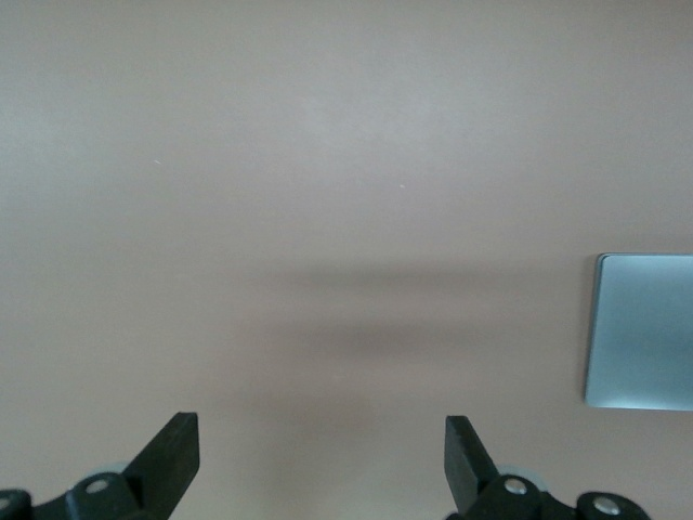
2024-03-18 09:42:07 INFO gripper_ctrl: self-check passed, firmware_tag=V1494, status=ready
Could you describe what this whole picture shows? The view is of a smooth, mostly bare beige-grey surface with soft reflections and shadows on it. A flat, bluish-silver object with rounded corners is cut off by the right edge. Two black gripper fingers with round metallic fasteners reach in from the bottom corners.
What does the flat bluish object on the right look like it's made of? It looks like metal or something with a smooth metallic finish.
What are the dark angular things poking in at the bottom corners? The gripper's fingers
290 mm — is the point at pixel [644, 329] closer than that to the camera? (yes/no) No
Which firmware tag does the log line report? V1494
